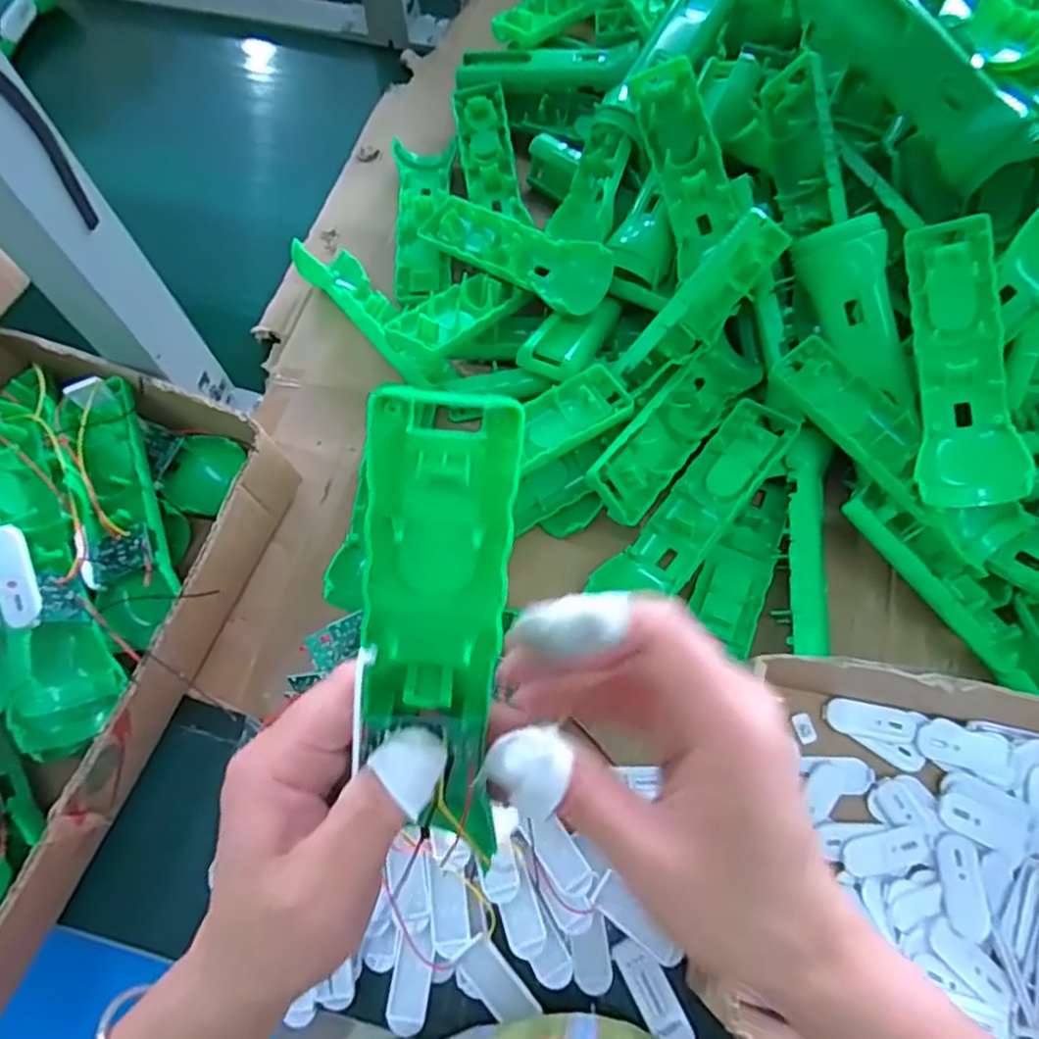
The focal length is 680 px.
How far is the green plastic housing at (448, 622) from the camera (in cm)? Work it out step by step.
Endpoints: (455, 394), (423, 825)
True span ≈ 13.1 cm
Apparent span = √((455 - 423)² + (825 - 394)²) = 432 px
Depth = focal length × true span / apparent span = 680 × 13.1 / 432 = 20.6 cm
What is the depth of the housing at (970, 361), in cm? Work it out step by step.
Endpoints: (930, 226), (981, 507)
True span ≈ 15.7 cm
Apparent span = √((981 - 930)² + (507 - 226)²) = 286 px
Depth = focal length × true span / apparent span = 680 × 15.7 / 286 = 37.3 cm
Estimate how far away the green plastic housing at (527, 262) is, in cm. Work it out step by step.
Endpoints: (418, 222), (610, 286)
True span ≈ 14.4 cm
Apparent span = √((610 - 418)² + (286 - 222)²) = 202 px
Depth = focal length × true span / apparent span = 680 × 14.4 / 202 = 48.5 cm
